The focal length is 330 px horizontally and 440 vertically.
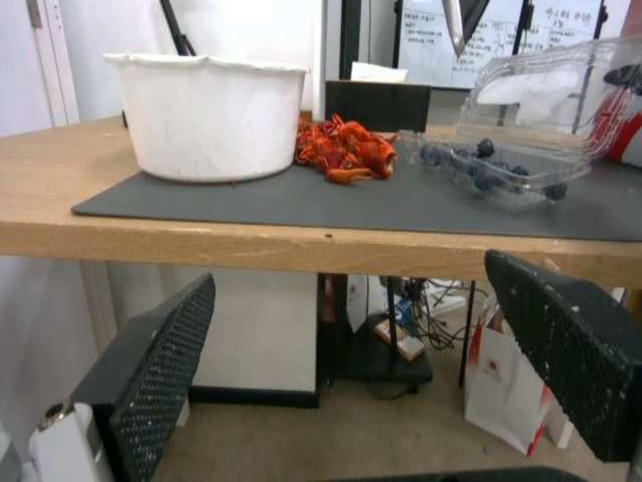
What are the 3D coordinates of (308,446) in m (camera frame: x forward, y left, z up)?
(1.046, 0.038, -0.490)

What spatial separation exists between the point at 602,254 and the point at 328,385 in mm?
1099

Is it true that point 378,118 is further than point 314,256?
Yes

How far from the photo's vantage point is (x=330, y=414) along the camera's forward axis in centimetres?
114.5

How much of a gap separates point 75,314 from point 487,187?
36.99 inches

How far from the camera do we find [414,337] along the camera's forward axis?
4.411 ft

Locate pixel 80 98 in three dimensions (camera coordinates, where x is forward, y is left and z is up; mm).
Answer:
(857, 640, 292)

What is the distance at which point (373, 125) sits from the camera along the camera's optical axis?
71.8cm

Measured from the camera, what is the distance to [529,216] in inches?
11.57

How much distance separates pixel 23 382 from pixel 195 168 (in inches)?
27.34

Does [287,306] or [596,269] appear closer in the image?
[596,269]

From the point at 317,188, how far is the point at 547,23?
2712 mm

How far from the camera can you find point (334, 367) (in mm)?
1205

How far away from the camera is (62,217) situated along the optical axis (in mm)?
255

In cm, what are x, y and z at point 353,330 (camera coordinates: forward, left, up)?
(133.0, -13.6, -26.5)

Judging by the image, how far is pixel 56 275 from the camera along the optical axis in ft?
2.484

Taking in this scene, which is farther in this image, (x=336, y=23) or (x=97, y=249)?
(x=336, y=23)

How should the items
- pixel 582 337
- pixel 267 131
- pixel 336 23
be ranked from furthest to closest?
1. pixel 336 23
2. pixel 267 131
3. pixel 582 337

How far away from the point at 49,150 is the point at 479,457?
1.225 metres

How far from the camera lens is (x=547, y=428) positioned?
109.5cm

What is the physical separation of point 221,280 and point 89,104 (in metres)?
0.505

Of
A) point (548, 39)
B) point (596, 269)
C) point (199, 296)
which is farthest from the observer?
point (548, 39)

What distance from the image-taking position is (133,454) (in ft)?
0.228
